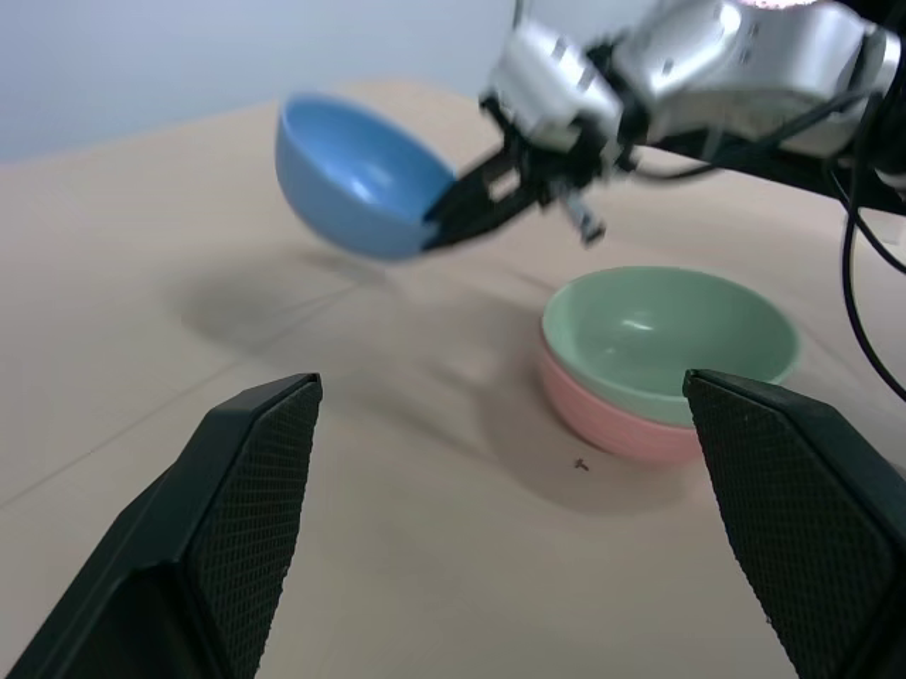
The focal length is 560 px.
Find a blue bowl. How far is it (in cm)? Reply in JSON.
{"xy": [344, 163], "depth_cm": 37.7}
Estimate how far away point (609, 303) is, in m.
0.353
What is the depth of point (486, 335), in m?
0.369
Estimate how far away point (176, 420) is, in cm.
29.2
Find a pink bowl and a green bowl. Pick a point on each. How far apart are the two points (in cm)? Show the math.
Pink bowl: at (609, 427), depth ≈ 27.6 cm
Green bowl: at (627, 328), depth ≈ 36.0 cm
Offset across the image ≈ 6.2 cm
Depth offset = 36.0 - 27.6 = 8.4 cm
Total distance = √(offset across the image² + depth offset²) = √(6.2² + 8.4²) = 10.4 cm
